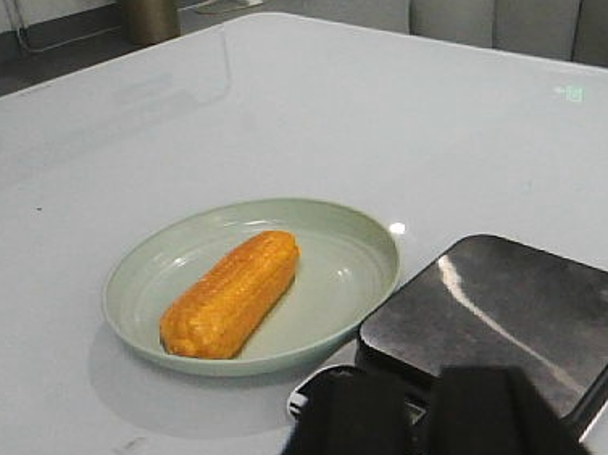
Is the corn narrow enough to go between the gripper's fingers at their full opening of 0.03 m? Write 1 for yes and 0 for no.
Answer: 0
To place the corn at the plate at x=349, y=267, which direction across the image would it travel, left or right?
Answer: Right
